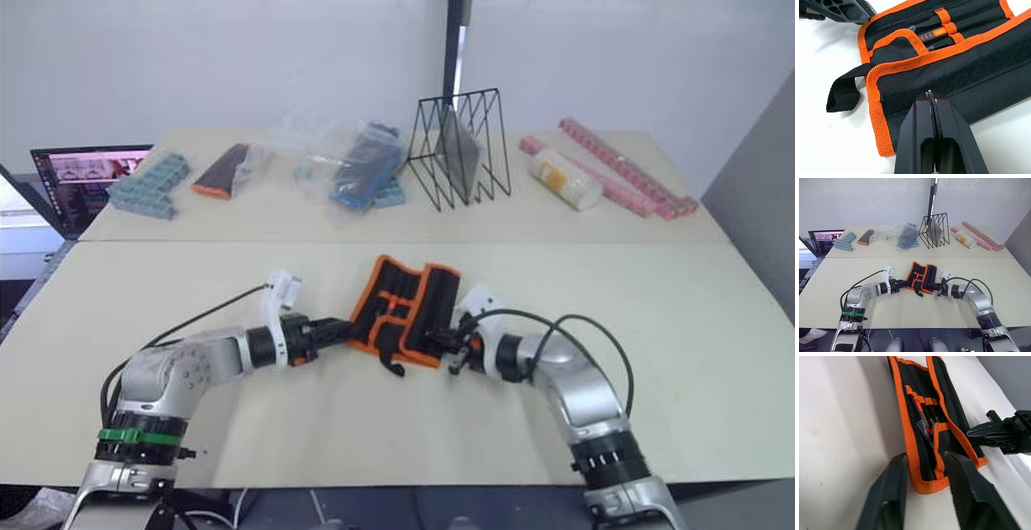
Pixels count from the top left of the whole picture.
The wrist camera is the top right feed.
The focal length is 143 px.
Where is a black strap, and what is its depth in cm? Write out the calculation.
Pixel: (842, 93)
Edges: (834, 81), (858, 92)
Apparent size = sqrt((858 - 834)**2 + (92 - 81)**2) = 26 px
True size ~ 2.2 cm
Distance = focal length * true size / apparent size = 143 * 2.2 / 26 = 12.1 cm
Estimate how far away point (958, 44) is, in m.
0.121
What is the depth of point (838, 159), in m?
0.108
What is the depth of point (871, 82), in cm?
11.5
